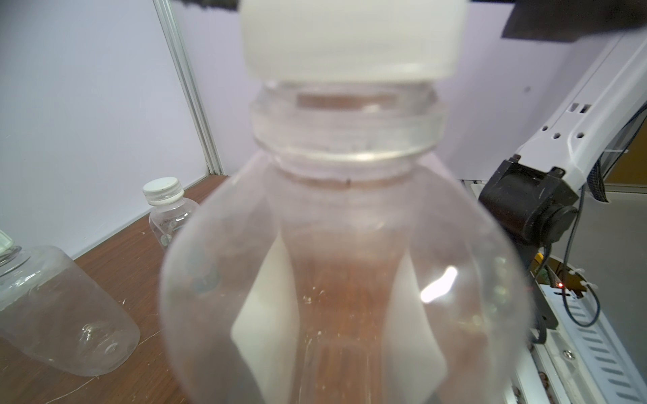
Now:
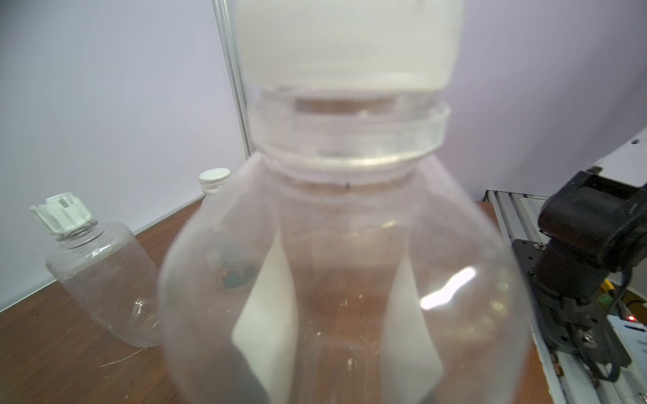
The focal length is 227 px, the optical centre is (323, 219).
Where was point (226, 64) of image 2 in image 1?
[174, 63]
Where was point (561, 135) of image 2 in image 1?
[500, 125]
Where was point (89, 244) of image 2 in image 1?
[12, 273]
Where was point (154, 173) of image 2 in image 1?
[99, 185]
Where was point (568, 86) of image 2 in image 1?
[502, 80]
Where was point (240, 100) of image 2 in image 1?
[193, 101]
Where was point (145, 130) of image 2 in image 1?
[83, 138]
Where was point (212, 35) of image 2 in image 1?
[155, 31]
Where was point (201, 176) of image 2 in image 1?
[145, 187]
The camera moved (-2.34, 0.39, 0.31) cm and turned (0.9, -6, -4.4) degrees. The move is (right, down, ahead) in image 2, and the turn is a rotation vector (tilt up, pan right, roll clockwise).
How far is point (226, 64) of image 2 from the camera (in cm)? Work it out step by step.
Match in image 1: (174, 63)
Lens distortion: small, but non-square pixels can throw off triangulation
Depth ≈ 60.1 cm
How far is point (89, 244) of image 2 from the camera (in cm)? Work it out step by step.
Match in image 1: (12, 273)
Lens distortion: small
Without the rotation = (12, 273) rotated by (-0.9, 6, 4.4) degrees = (68, 250)
Shift in x = 68 - 89 = -21 px
Pixels from centre = 68 - 323 = -255 px
Depth = (focal length * move right - pixels from centre * move ahead) / shift = (227 * (-2.34) - (-255) * 0.31) / (-21) = (-531.18 - (-79.05)) / (-21) = -452.13 / (-21) = 21.5 cm
